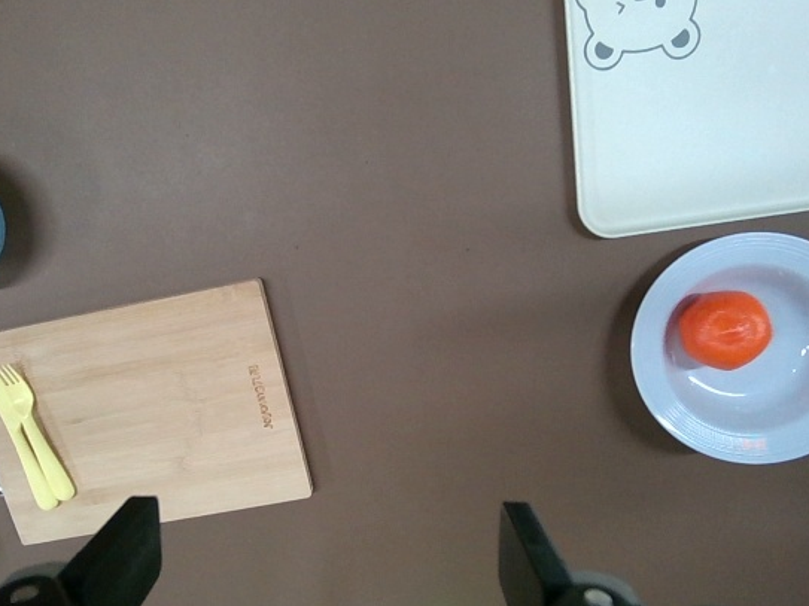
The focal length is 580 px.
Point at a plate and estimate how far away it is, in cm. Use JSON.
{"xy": [781, 399], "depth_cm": 58.8}
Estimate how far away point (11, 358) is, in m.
0.584
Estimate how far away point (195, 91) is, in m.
0.539
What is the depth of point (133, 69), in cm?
53.5
